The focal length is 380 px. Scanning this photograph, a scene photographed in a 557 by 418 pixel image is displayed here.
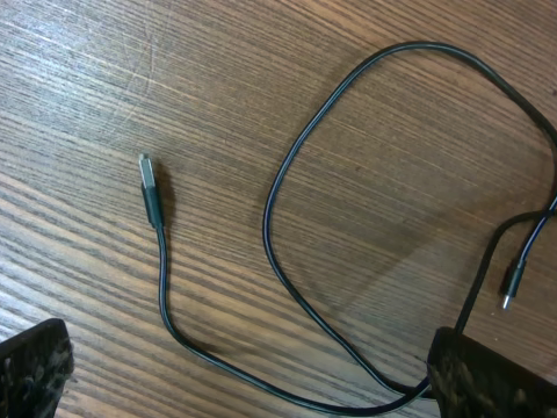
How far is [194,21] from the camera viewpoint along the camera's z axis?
0.543ft

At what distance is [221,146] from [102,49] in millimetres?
66

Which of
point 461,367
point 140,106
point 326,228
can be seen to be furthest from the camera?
point 326,228

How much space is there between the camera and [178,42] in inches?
6.50

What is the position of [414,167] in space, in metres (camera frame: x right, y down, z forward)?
(0.068, -0.021, 0.192)

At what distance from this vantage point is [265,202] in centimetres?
18.0

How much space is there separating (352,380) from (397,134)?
129 millimetres

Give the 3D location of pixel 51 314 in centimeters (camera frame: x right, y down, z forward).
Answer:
(-10.6, 4.9, 16.7)

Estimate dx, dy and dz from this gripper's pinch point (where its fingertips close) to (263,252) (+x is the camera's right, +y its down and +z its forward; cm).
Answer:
(0.0, -1.3, 8.8)

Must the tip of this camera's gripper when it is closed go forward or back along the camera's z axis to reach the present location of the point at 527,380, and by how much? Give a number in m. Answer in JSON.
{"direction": "back", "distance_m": 0.026}

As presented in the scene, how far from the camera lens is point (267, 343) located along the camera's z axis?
0.19m

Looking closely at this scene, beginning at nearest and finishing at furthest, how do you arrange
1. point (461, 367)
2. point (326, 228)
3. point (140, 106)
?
point (461, 367) < point (140, 106) < point (326, 228)

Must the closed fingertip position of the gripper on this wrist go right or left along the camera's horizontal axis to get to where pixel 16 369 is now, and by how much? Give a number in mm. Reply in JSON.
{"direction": "left", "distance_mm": 45}

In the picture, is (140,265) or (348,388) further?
(348,388)

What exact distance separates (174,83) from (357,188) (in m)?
0.10

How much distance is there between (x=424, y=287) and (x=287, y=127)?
109mm

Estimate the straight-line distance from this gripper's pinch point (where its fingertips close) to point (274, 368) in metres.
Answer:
0.11

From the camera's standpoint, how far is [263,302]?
0.609ft

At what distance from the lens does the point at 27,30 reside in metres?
0.15

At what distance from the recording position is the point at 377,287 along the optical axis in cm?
19.6

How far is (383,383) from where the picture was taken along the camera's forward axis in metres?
0.20

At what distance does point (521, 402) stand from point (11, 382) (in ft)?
0.31

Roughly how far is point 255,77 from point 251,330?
0.399ft

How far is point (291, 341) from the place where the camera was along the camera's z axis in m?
0.19

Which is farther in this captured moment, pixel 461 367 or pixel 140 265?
pixel 140 265

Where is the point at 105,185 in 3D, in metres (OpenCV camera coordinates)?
(-0.079, -0.011, 0.166)

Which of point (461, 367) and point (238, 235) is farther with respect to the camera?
point (238, 235)
